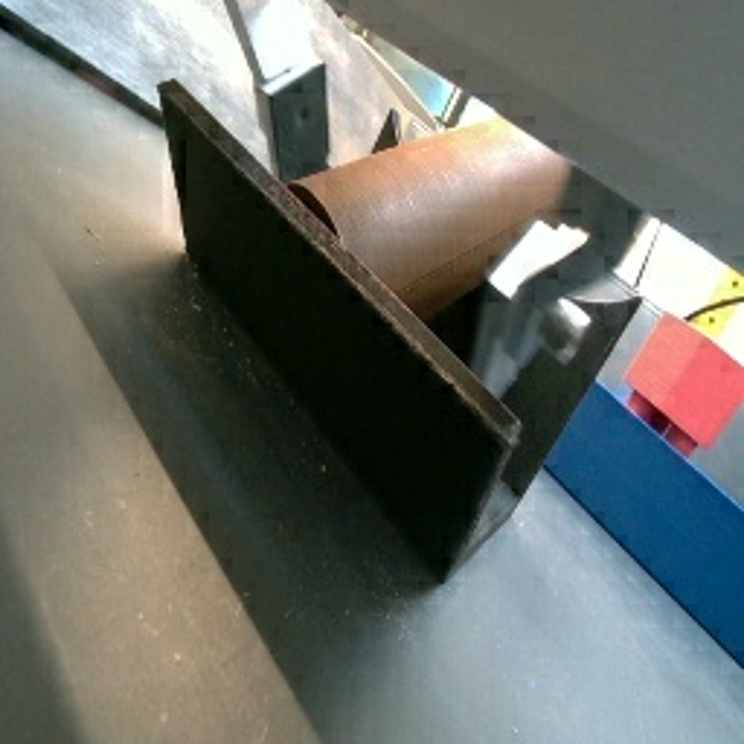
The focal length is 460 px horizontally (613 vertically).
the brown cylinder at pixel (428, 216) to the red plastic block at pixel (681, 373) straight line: 22.2 centimetres
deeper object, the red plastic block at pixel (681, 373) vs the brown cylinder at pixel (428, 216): the red plastic block
